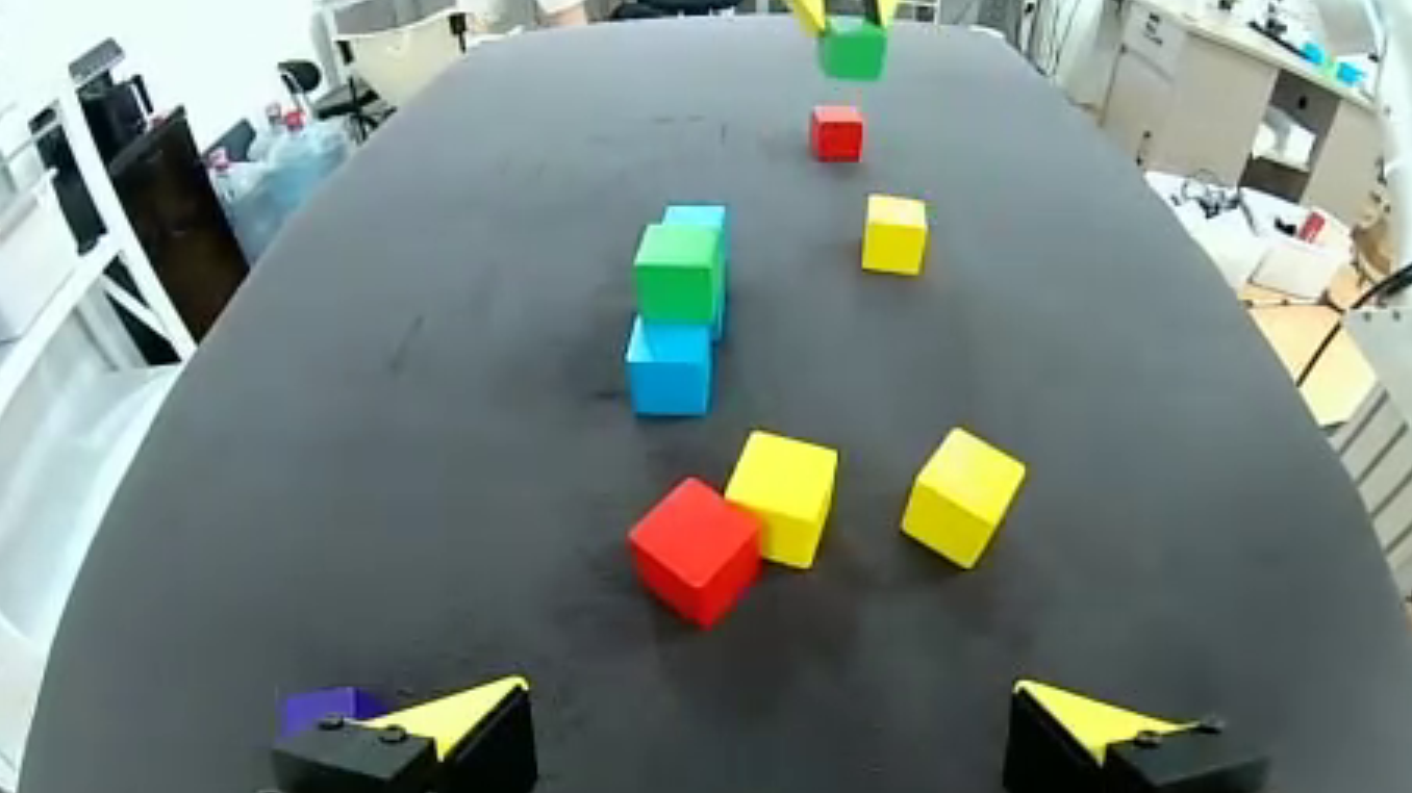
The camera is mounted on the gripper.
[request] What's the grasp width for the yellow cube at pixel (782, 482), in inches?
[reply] My estimate is 1.3 in.
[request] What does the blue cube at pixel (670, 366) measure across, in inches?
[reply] Somewhere near 1.2 in.
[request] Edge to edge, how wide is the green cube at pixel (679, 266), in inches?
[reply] 1.3 in, roughly.
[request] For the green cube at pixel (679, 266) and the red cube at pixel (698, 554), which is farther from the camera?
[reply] The green cube is more distant.
